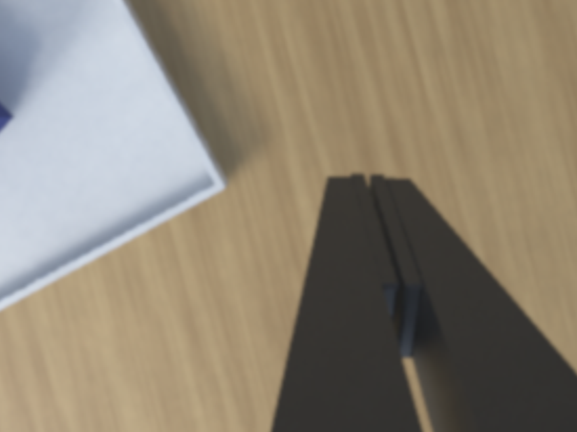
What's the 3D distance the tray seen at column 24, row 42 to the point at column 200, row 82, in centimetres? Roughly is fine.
5 centimetres.
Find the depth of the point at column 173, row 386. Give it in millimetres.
249 millimetres.
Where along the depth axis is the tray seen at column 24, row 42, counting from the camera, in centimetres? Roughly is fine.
23 centimetres.
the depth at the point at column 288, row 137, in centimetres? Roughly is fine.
24 centimetres.
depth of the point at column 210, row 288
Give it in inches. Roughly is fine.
10 inches.
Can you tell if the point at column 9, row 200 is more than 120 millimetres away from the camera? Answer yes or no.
Yes.
